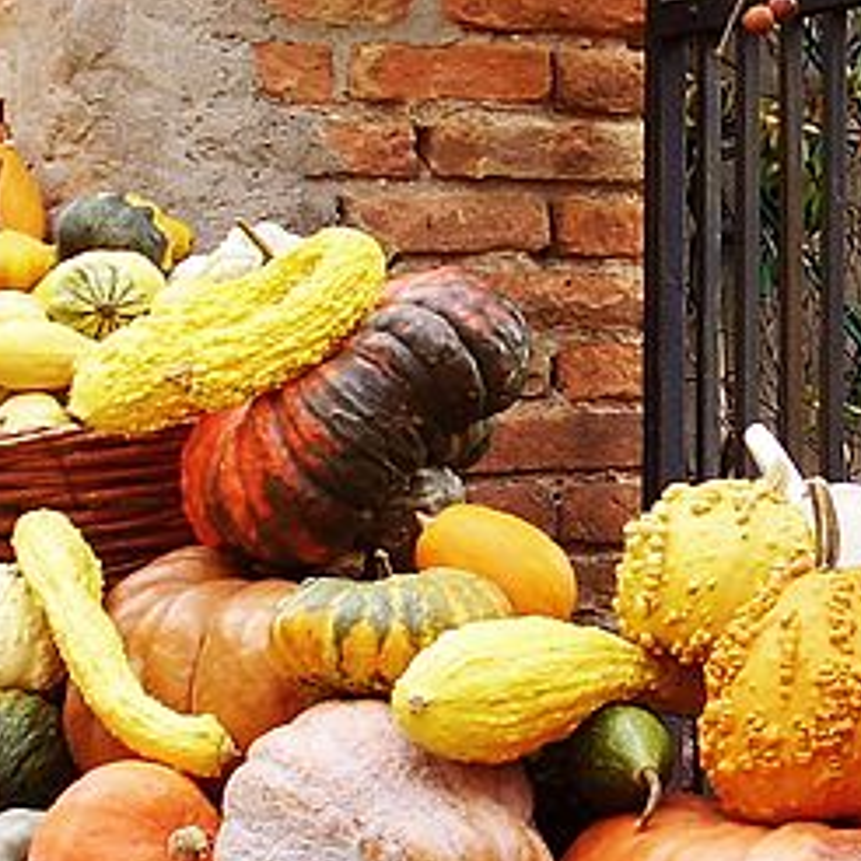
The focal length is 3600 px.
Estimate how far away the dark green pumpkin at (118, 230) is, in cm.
537.9
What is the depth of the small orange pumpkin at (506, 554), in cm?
467.2
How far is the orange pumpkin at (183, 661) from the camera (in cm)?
457.8
